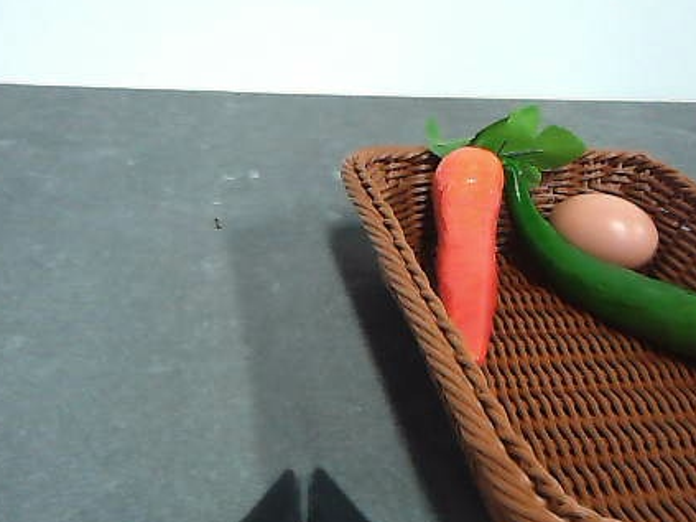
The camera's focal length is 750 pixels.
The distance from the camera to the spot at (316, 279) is 0.427 metres.
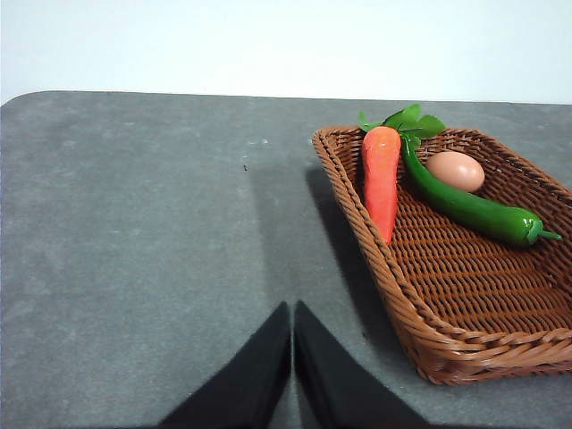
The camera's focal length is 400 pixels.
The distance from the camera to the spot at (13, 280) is 0.298 metres.
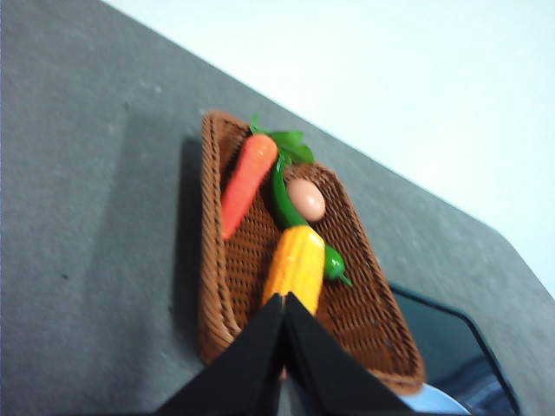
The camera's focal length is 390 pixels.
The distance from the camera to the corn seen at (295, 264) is 0.329 metres.
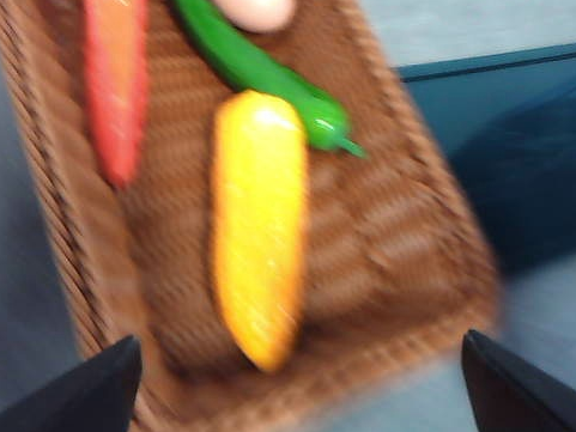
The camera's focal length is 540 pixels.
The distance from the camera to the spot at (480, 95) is 0.410 metres.
